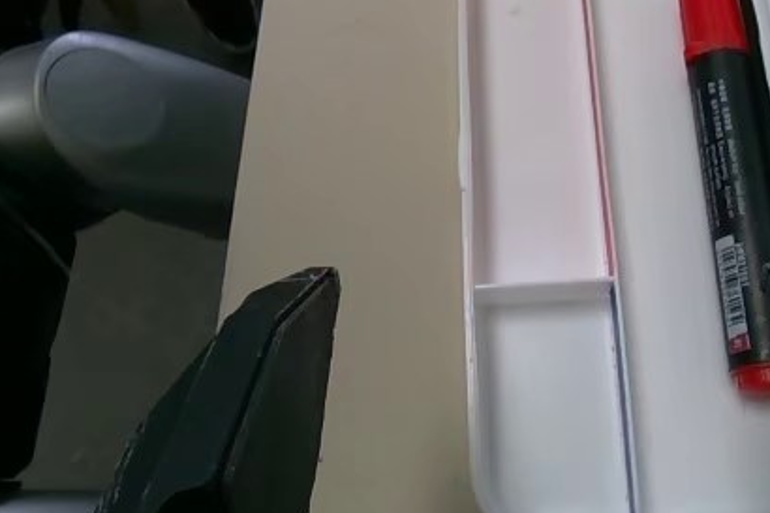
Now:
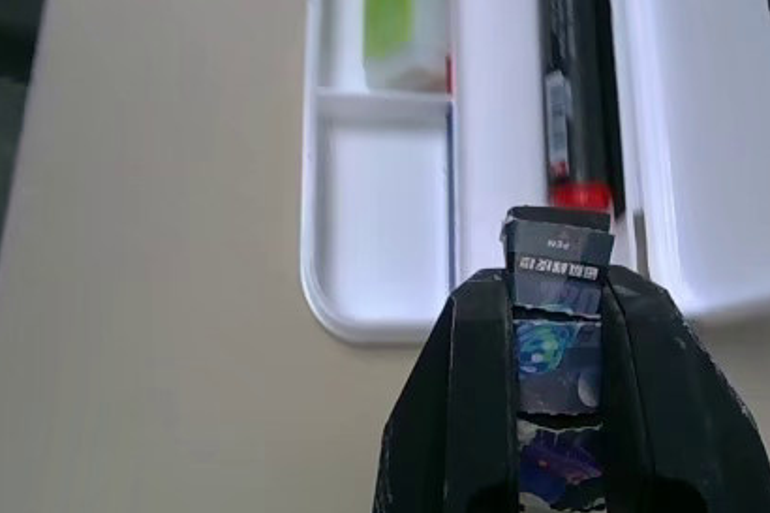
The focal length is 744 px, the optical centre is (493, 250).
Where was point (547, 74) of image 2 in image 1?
[716, 236]
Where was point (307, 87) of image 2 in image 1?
[466, 285]
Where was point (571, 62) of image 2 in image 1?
[742, 221]
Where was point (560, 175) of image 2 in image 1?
[741, 351]
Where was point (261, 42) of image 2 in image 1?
[422, 234]
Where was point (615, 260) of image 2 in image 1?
out of view
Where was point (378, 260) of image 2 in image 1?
[550, 457]
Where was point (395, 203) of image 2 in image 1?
[563, 392]
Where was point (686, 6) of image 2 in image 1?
out of view
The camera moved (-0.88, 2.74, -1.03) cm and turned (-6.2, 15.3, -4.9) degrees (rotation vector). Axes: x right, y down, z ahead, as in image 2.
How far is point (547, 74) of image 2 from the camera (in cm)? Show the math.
In image 1: (716, 236)
Lens distortion: small
With the camera's turn undone = (716, 236) rotated by (6.2, -15.3, 4.9) degrees = (516, 167)
Parallax in y = 167 - 74 = 93 px
Pixels from centre = 167 - 250 = -83 px
Depth = (focal length · move down - pixels from centre · move ahead) / parallax = (744 · 2.74 - (-83) · (-1.03)) / 93 = (2038.56 - 85.49) / 93 = 1953.07 / 93 = 21.0 cm
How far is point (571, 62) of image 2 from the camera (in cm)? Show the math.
In image 1: (742, 221)
Lens distortion: small
With the camera's turn undone = (742, 221) rotated by (6.2, -15.3, 4.9) degrees = (541, 155)
Parallax in y = 155 - 62 = 93 px
Pixels from centre = 155 - 250 = -95 px
Depth = (focal length · move down - pixels from centre · move ahead) / parallax = (744 · 2.74 - (-95) · (-1.03)) / 93 = (2038.56 - 97.85) / 93 = 1940.71 / 93 = 20.9 cm
